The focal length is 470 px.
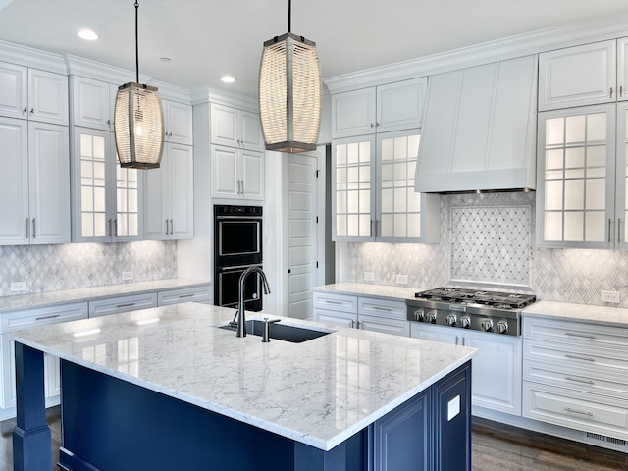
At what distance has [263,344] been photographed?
2414mm

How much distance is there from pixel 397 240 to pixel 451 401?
2.33 metres

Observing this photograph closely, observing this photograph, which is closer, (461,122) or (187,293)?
(461,122)

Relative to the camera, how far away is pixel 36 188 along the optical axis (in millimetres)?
3965

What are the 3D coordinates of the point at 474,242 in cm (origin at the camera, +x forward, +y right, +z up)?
(430, 146, -7)

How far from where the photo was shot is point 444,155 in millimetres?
4043

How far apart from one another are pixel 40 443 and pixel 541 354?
3300 mm

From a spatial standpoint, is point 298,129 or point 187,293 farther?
point 187,293

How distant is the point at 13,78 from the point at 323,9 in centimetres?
260

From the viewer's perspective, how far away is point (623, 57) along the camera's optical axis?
335 centimetres

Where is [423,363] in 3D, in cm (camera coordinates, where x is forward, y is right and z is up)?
(206, 48, -56)

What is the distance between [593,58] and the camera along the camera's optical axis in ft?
11.3

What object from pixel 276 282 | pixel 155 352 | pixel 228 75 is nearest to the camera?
pixel 155 352

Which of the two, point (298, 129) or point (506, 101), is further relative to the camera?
point (506, 101)

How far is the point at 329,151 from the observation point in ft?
21.2

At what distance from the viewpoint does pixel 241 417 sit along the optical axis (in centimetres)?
153

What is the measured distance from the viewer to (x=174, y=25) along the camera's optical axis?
11.2 feet

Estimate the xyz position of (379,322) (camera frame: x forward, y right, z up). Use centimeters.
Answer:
(426, 59, -78)

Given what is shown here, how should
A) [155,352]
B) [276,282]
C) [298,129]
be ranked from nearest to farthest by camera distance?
[298,129] < [155,352] < [276,282]

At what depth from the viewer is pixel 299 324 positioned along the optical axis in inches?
113

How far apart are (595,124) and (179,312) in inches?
129

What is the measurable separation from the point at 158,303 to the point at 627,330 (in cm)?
385

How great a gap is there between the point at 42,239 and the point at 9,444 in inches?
62.7
